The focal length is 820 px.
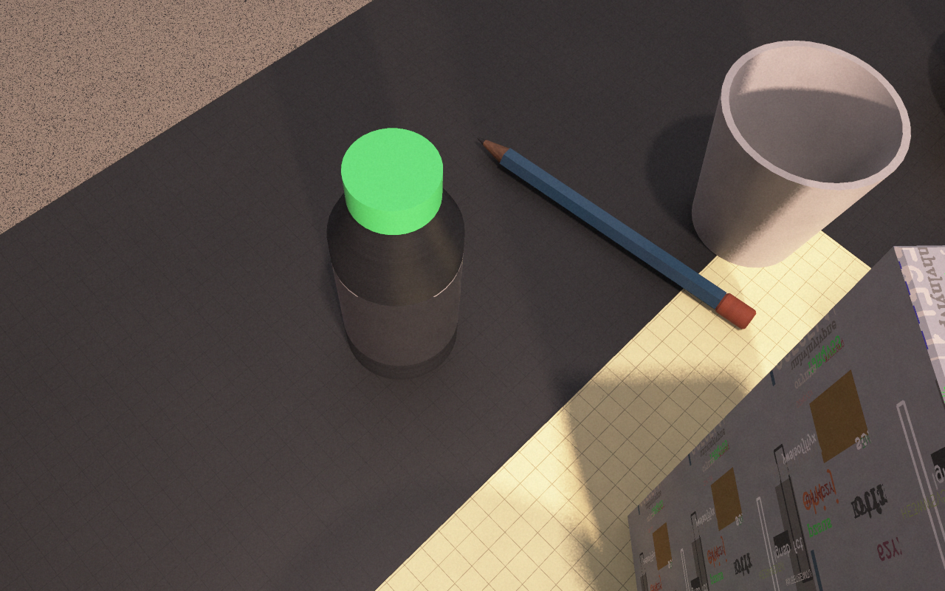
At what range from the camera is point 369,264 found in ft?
0.841

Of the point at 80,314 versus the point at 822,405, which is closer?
the point at 822,405

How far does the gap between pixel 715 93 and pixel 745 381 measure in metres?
0.154

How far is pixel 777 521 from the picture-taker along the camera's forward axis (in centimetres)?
17.8

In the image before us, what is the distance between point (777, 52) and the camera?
0.323 meters

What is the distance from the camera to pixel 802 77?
0.333 m

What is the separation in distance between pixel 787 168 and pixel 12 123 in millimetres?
1211

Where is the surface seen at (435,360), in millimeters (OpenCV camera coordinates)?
(-15, 26, 325)

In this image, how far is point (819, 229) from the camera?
1.083ft

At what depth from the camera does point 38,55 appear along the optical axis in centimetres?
128.9

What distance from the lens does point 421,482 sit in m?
0.311

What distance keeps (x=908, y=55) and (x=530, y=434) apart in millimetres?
292

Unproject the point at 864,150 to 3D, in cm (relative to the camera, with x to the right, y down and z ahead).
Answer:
(15.7, -5.8, 32.7)

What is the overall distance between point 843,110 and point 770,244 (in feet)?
0.201

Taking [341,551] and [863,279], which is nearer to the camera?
[863,279]

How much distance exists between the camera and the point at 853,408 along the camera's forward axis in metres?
0.146
